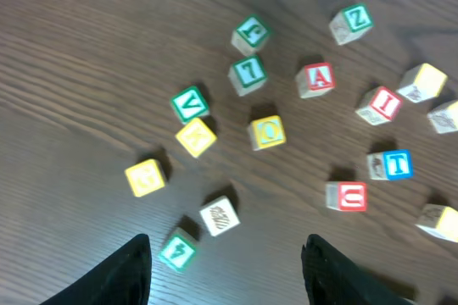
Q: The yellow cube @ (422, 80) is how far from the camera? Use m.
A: 0.307
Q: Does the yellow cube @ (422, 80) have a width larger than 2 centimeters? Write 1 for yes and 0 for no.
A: 1
